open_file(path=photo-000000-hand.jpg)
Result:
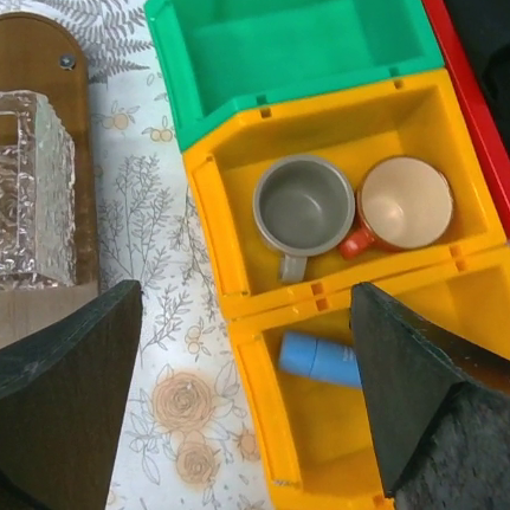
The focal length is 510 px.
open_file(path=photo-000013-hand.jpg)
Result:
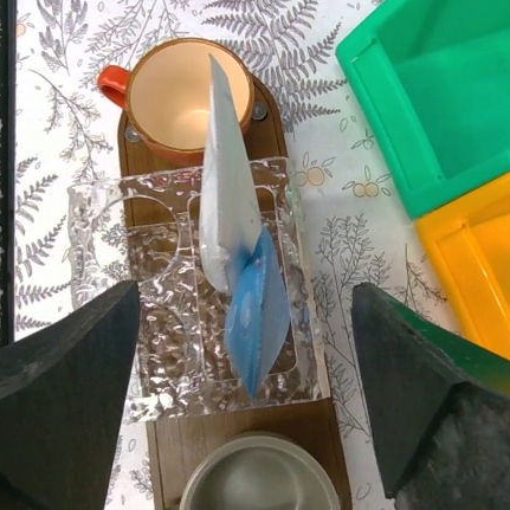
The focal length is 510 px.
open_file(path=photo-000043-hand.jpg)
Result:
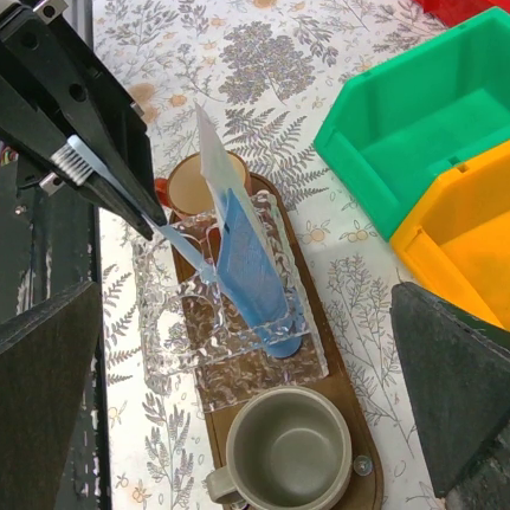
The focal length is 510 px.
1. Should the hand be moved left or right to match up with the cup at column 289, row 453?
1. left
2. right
2. right
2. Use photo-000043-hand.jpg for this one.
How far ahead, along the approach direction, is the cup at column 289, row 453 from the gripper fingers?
1.3 centimeters
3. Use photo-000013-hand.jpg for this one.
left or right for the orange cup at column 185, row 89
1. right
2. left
2. left
